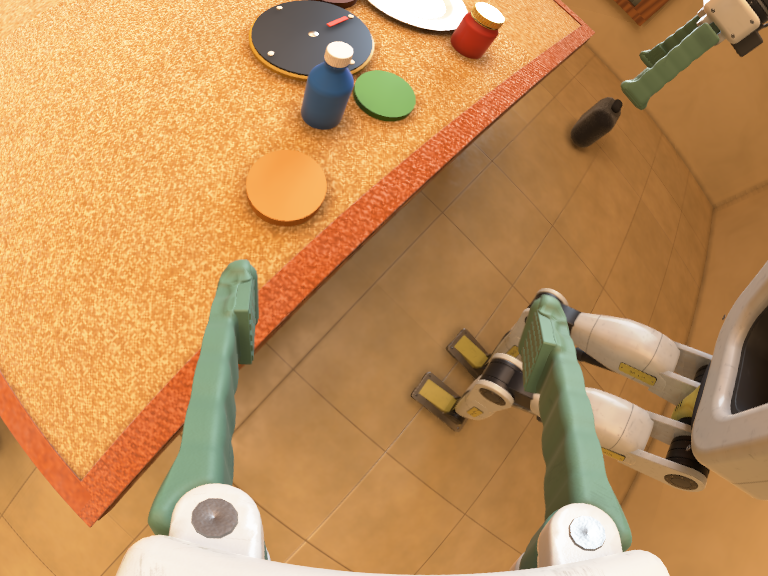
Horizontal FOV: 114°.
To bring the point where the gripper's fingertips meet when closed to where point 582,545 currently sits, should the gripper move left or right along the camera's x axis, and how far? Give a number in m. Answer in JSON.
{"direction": "right", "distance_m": 0.036}

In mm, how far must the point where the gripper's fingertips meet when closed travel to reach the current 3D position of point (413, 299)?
1160

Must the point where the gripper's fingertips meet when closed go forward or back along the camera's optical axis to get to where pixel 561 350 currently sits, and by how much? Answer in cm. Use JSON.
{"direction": "back", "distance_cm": 4.0}

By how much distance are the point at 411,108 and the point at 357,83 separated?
9.1 centimetres

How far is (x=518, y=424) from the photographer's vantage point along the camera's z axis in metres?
1.346

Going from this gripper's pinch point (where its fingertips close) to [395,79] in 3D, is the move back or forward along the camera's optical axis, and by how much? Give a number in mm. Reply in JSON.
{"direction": "forward", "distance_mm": 373}

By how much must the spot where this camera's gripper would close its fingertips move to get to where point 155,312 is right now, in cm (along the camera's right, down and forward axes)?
(-26.4, 1.9, 20.9)

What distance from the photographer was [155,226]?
405mm

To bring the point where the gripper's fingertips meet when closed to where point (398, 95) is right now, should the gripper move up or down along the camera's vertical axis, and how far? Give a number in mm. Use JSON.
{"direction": "up", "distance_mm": 305}

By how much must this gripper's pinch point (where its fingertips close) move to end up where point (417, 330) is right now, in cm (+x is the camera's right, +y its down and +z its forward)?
(11.0, 13.6, 113.4)

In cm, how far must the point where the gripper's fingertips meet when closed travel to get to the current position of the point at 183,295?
32.3

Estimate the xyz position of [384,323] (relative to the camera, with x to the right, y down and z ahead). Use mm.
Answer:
(2, 118, 1280)

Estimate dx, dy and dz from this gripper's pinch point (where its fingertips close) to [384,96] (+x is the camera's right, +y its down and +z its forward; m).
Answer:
(-0.004, -0.298, 0.357)

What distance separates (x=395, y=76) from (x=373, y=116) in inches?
3.68

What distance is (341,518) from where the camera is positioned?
108.3 cm

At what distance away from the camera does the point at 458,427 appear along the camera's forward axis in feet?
4.093

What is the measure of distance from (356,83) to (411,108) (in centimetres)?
9.2

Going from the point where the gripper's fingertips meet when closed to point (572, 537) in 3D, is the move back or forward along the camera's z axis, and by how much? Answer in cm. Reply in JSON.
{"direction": "back", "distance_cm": 11.5}

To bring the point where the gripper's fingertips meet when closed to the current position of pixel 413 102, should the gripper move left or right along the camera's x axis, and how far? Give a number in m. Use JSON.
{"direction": "right", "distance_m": 0.041}

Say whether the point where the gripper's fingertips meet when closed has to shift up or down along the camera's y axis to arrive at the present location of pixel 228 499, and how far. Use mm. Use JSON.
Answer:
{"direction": "down", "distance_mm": 32}
